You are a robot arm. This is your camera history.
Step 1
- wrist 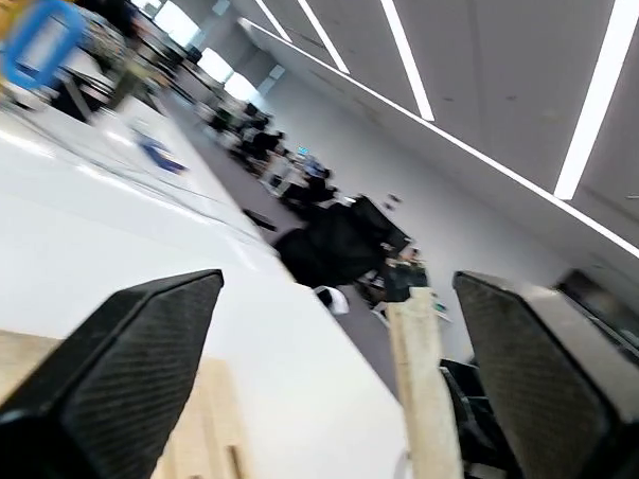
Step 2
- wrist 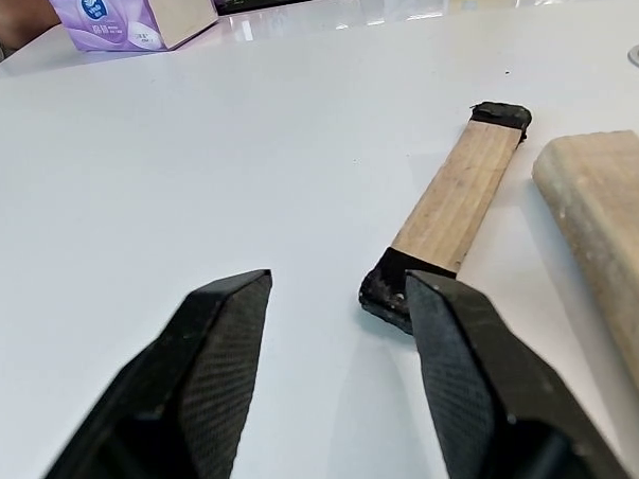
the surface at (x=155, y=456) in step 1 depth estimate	2.5 inches
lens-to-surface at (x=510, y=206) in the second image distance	5.6 inches
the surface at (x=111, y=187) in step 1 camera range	21.0 inches
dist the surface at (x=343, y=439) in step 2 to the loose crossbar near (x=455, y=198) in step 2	3.9 inches
